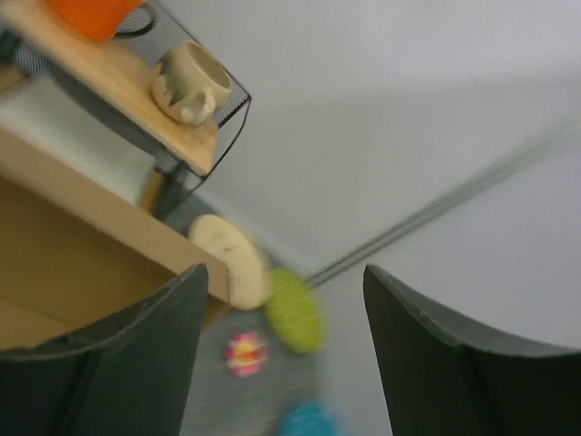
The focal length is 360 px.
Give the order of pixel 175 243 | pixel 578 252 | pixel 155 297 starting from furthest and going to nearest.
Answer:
1. pixel 578 252
2. pixel 175 243
3. pixel 155 297

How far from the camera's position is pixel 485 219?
76.7 centimetres

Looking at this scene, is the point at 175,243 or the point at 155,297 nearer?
the point at 155,297

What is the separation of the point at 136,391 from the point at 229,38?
62.9 centimetres

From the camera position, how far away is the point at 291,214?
85.1 cm

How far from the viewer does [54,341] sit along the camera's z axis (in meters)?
0.071

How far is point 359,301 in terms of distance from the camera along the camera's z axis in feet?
2.823

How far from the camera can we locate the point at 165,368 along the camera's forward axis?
9.4 cm

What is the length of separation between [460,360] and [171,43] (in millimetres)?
603

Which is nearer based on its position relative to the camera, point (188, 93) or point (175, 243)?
point (175, 243)

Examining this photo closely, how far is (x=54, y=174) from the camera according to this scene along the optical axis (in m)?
0.283

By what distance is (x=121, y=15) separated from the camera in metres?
0.441

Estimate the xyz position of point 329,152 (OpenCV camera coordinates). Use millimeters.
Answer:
(84, -141, 747)

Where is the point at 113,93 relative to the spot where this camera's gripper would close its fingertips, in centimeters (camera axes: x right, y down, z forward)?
(-20.5, -17.0, 26.7)

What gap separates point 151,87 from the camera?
486 mm

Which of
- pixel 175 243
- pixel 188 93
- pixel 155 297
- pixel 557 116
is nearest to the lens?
pixel 155 297

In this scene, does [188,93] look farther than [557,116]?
No

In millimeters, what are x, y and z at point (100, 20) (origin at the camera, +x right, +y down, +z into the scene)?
(-235, -248, 438)

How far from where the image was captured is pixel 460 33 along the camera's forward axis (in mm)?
605

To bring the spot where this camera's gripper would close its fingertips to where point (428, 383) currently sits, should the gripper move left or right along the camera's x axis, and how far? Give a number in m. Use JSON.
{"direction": "right", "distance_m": 0.032}

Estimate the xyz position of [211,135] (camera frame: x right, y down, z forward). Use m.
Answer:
(-0.120, -0.130, 0.554)

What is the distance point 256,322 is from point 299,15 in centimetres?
54.2

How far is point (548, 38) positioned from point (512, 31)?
0.071 metres

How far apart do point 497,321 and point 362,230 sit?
35.9 cm

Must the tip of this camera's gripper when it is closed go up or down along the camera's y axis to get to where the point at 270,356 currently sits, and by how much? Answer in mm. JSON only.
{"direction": "down", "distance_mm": 231}

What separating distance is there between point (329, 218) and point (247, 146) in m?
0.269

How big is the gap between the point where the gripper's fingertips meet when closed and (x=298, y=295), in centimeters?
69.6
